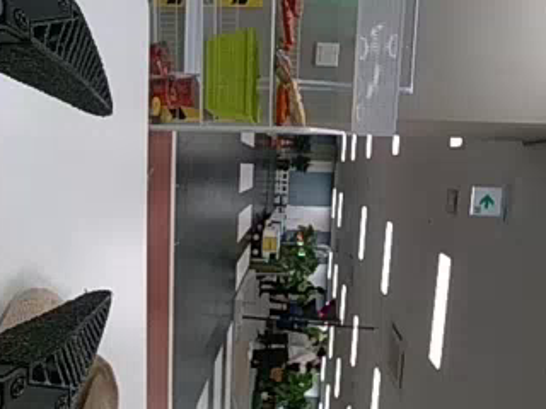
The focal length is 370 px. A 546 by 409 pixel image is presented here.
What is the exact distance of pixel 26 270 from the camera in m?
0.307

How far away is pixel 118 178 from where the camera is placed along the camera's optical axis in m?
0.466

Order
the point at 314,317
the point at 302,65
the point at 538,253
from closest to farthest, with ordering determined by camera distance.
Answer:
the point at 302,65, the point at 538,253, the point at 314,317

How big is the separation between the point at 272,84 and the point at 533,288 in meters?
2.466

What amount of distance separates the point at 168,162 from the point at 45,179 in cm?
271.6

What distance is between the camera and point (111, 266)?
458mm

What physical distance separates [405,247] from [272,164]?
417.5 centimetres

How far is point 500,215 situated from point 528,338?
0.911 meters

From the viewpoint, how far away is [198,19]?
64.88 inches

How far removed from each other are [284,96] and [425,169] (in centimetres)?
399.6

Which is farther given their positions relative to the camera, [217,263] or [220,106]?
[217,263]

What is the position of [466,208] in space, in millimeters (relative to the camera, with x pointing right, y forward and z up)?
(1900, 3707, -41)

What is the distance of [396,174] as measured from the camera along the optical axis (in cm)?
622.6

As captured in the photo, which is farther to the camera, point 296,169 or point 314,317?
point 296,169

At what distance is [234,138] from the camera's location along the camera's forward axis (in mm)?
5819

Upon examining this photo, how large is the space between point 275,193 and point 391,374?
465.7 centimetres

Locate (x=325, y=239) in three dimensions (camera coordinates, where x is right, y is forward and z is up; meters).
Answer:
(1.248, 9.038, -0.846)

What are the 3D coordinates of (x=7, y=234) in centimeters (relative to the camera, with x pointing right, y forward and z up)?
(-21.3, 28.5, -2.4)

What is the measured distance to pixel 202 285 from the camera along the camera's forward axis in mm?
4167

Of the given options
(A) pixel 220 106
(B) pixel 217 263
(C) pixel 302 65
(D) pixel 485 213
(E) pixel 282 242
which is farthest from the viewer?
(E) pixel 282 242

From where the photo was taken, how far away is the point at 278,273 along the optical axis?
8.219 m

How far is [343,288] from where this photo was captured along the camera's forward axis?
8.601m

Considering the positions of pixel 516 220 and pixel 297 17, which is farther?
pixel 516 220
